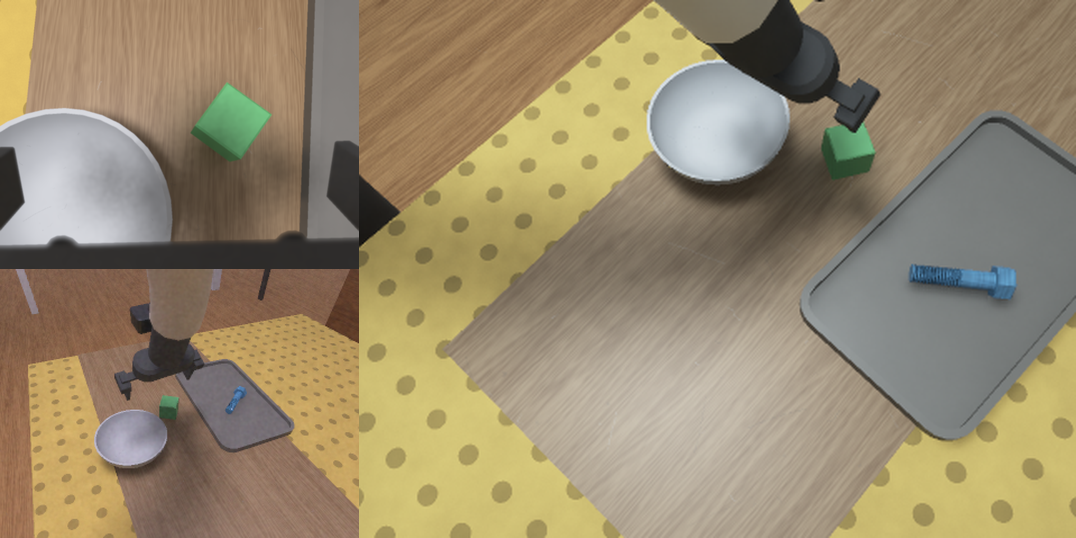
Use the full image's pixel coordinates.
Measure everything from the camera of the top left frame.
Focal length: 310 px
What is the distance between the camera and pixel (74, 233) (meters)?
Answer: 0.213 m
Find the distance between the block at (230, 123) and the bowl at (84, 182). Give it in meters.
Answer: 0.109 m
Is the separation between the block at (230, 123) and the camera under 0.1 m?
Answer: No
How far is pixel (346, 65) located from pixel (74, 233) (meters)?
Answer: 0.237 m
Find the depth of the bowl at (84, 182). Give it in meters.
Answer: 0.218 m
